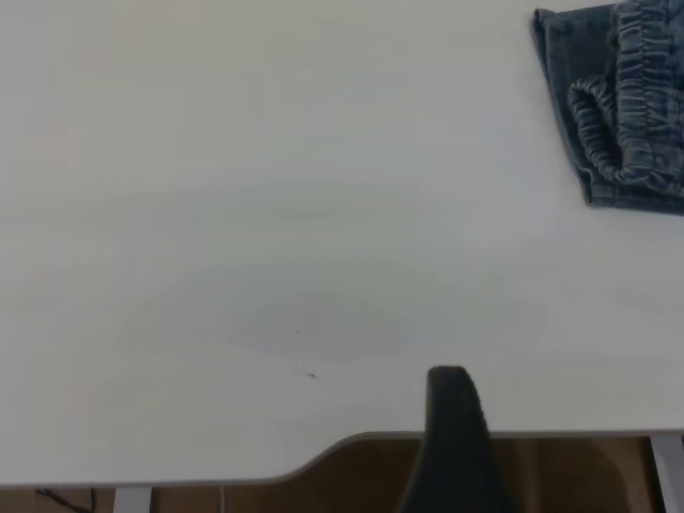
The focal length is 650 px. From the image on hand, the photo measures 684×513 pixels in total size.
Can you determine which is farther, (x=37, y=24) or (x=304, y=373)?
(x=37, y=24)

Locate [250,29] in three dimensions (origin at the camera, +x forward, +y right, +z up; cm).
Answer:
(56.6, -8.5, 20.1)

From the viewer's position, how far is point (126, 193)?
47.8 centimetres

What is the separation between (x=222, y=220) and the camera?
1.528ft

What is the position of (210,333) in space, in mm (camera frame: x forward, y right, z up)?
(421, -89, -45)

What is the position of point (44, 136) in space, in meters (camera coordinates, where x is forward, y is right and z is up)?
(0.506, -0.233, 0.097)

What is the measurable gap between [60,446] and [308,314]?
0.538ft

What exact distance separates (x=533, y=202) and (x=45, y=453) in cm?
35.5

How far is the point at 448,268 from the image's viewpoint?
0.452 meters

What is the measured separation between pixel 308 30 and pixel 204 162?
0.164 m

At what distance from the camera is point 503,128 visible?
0.511 m

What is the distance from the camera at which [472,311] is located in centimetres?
43.5

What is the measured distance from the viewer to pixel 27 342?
417 millimetres

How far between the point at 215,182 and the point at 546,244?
24.2 centimetres

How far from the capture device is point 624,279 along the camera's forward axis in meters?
0.447

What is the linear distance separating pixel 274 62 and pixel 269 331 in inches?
9.67

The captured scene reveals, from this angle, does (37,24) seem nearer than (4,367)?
No

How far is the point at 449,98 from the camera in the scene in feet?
1.733

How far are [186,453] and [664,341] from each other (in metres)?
0.306

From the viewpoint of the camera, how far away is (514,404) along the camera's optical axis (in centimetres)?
40.1

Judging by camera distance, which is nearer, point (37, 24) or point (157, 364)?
point (157, 364)
